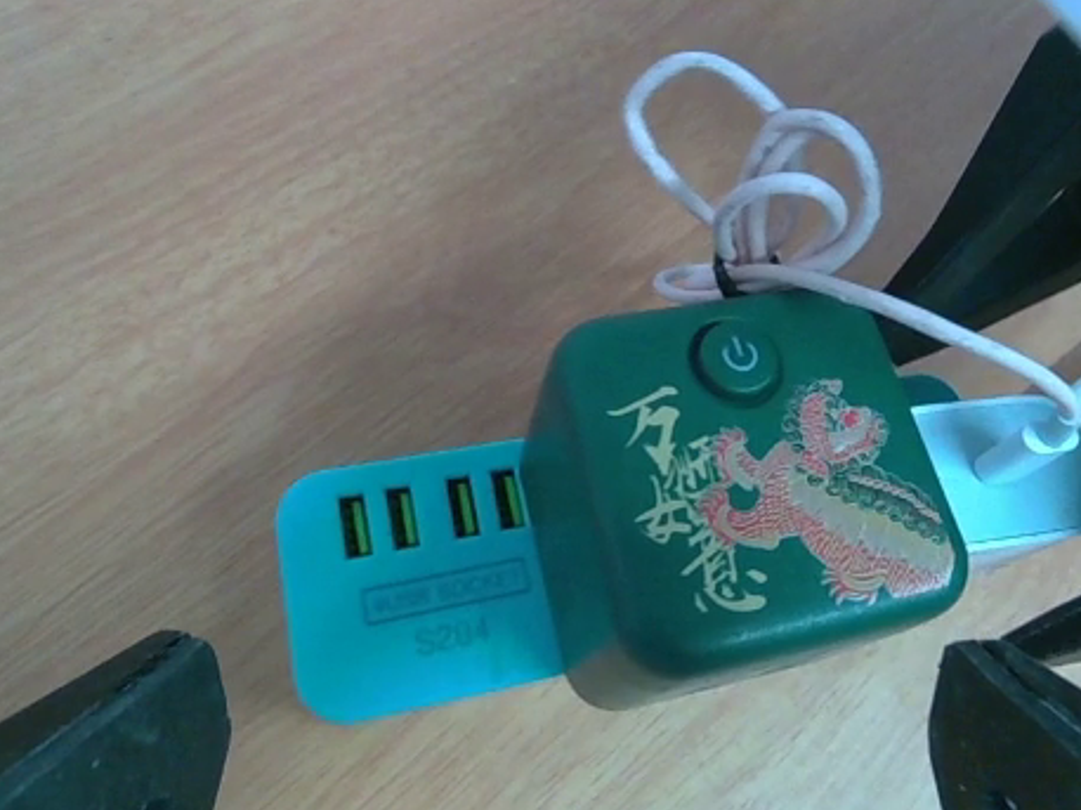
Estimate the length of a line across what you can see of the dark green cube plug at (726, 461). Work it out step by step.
Physical size ≈ 5.6 cm
Edge pixels: (687, 307), (779, 666)
Apparent size = √((779 − 687)² + (666 − 307)²) = 371 px
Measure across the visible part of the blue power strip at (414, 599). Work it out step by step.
Physical size ≈ 4.7 cm
Edge pixels: (389, 462), (433, 701)
Apparent size = √((433 − 389)² + (701 − 462)²) = 243 px
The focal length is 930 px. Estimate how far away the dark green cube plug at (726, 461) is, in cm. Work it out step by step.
Distance from the camera = focal length × physical size / apparent size = 930 × 5.6 / 371 = 14.0 cm
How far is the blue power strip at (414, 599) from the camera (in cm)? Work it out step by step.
Distance from the camera = focal length × physical size / apparent size = 930 × 4.7 / 243 = 18.0 cm
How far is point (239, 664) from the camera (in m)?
0.20
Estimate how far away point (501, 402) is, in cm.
23.0
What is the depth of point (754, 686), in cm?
21.7
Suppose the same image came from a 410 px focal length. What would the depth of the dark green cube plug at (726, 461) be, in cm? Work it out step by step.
Distance from the camera = focal length × physical size / apparent size = 410 × 5.6 / 371 = 6.2 cm
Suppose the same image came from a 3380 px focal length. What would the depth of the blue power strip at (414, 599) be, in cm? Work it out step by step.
Distance from the camera = focal length × physical size / apparent size = 3380 × 4.7 / 243 = 65.4 cm
